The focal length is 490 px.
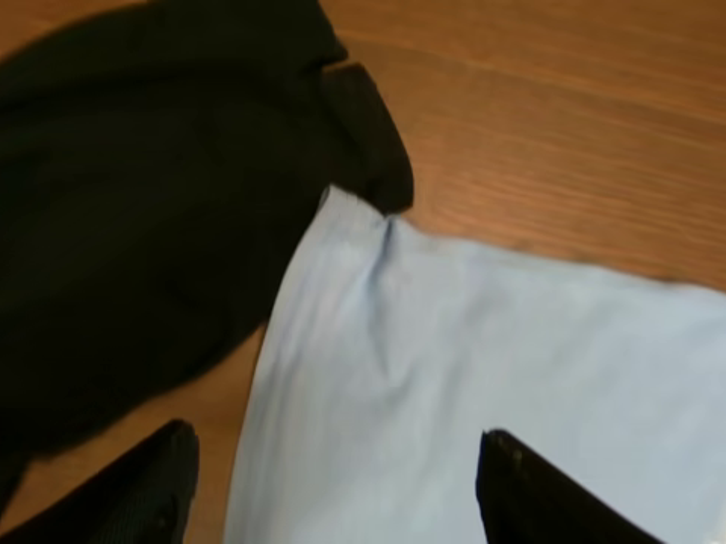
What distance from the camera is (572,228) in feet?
0.872

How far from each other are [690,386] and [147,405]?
27.8 centimetres

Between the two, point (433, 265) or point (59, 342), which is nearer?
point (59, 342)

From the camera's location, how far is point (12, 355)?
194 mm

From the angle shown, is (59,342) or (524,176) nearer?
(59,342)

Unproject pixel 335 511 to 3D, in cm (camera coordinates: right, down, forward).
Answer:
(-1.4, 11.5, 23.4)

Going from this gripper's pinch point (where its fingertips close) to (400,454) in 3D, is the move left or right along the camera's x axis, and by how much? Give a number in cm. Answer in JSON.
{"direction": "right", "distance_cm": 2.3}

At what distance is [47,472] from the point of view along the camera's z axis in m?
0.218

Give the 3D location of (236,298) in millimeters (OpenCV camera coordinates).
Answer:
(-57, 12, 221)

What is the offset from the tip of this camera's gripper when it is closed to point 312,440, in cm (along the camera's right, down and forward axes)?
(-2.0, 4.8, 14.1)

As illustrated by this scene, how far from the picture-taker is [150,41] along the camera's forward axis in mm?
229

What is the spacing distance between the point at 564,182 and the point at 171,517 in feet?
0.822

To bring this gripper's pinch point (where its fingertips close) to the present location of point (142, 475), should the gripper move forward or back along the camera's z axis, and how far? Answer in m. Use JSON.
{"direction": "back", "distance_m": 0.026}

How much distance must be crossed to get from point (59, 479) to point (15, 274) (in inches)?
3.83

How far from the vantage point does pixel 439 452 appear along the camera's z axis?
24.4 centimetres

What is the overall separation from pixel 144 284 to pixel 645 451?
261 millimetres

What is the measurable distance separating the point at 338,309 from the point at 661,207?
0.186 m

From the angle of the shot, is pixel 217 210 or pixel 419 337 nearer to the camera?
pixel 217 210

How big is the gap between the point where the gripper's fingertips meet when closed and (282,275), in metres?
0.143

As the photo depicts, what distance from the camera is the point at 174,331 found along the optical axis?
0.698 feet

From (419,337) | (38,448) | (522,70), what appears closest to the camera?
(38,448)

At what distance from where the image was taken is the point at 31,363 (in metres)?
0.196

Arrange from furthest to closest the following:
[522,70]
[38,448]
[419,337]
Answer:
[522,70] > [419,337] > [38,448]

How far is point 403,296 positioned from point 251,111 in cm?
11.7

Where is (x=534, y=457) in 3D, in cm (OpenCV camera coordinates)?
(2.7, 3.0, 7.9)

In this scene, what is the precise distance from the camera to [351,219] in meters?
0.247

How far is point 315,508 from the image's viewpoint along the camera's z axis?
0.233 meters
